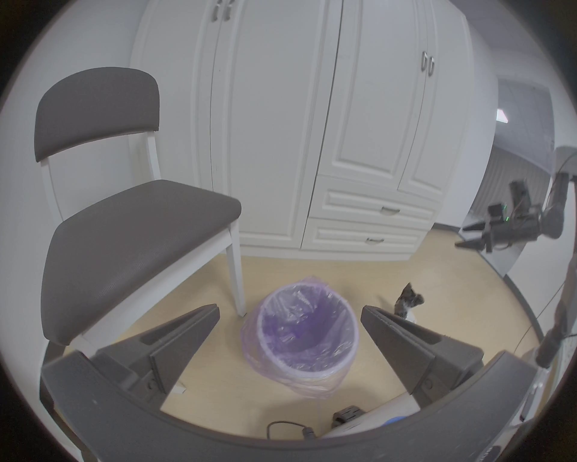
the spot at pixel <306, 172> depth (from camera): 22.2 inches
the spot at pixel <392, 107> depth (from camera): 16.5 inches
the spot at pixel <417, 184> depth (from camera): 23.7 inches
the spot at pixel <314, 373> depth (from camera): 9.0 inches
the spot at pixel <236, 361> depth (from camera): 15.1 inches
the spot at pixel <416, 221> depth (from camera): 28.1 inches
